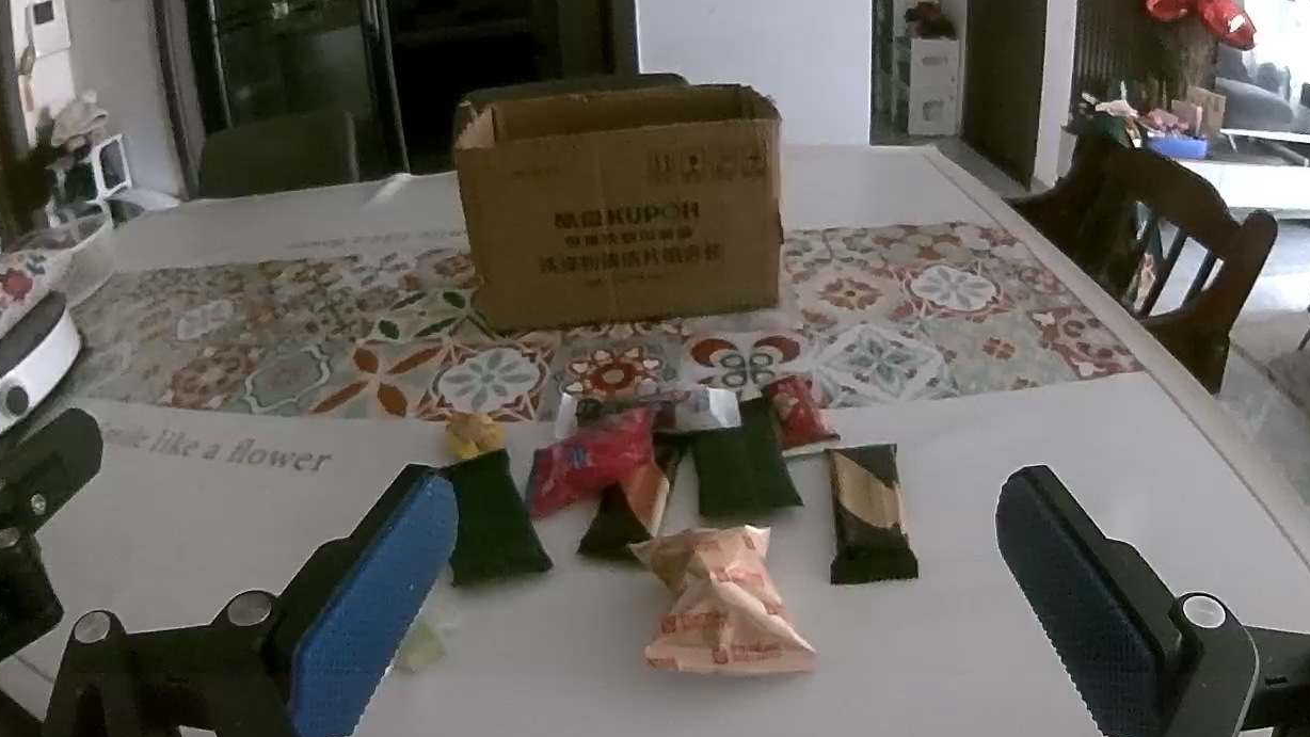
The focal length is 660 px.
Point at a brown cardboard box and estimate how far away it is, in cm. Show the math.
Position in the image: (602, 205)
Edges: (465, 218), (780, 191)
Size in pixels = √((780 - 465)² + (218 - 191)²) = 316 px
Actual size ≈ 22.6 cm
Distance from the camera = focal length · actual size / size in pixels = 660 · 22.6 / 316 = 47.2 cm
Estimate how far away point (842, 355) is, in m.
0.454
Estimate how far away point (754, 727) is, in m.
0.213
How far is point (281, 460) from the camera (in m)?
0.347
